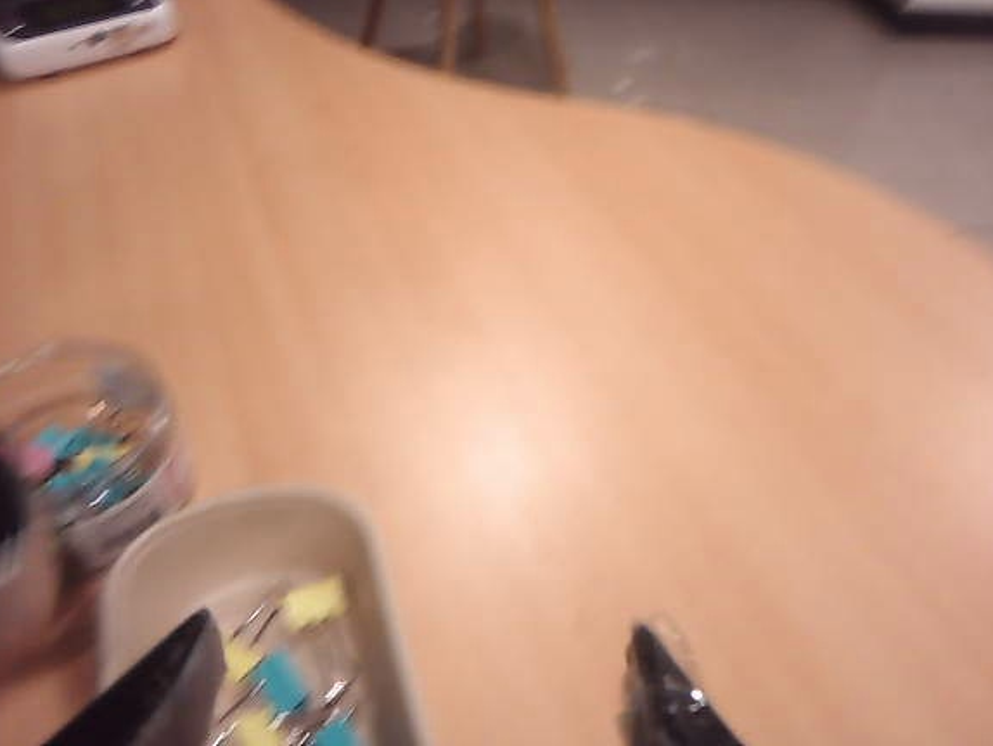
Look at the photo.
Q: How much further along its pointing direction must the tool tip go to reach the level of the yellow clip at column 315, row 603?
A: Roughly 0.178 meters ahead of the tips.
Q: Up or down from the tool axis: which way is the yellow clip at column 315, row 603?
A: It's down in the gripper's frame.
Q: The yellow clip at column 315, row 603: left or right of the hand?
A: That's left.
